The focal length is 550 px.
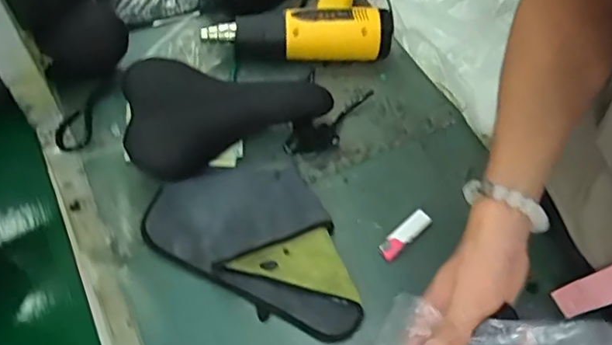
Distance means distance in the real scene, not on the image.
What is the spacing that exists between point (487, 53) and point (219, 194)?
868 mm

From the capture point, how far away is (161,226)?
646mm

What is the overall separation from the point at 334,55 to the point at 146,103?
0.908 feet

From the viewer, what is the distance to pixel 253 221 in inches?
25.92

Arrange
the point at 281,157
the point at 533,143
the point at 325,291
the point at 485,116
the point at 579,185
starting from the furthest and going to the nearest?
the point at 485,116 → the point at 281,157 → the point at 325,291 → the point at 579,185 → the point at 533,143

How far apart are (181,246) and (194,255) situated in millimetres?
18

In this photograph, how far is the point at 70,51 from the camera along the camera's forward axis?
2.390 ft

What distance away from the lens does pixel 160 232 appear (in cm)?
64.6

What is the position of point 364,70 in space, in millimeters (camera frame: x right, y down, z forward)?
(86, -151, 821)

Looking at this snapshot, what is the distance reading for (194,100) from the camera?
26.71 inches

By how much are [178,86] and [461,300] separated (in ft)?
1.466

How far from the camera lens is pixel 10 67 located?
2.119ft

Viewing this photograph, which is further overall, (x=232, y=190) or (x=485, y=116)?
(x=485, y=116)

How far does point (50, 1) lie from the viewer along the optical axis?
0.693 metres

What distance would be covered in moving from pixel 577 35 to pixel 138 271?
50.5 centimetres

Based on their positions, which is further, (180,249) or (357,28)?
(357,28)

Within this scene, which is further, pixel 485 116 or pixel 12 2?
pixel 485 116

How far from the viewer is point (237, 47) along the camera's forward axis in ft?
2.556

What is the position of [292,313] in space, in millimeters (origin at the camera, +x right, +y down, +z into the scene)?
(-16, 159, 628)

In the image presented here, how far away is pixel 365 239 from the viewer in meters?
0.680

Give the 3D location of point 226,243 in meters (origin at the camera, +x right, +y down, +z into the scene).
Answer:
(-0.093, 0.082, 0.644)

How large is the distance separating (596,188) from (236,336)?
15.71 inches

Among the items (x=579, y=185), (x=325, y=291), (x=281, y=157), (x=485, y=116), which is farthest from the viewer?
(x=485, y=116)
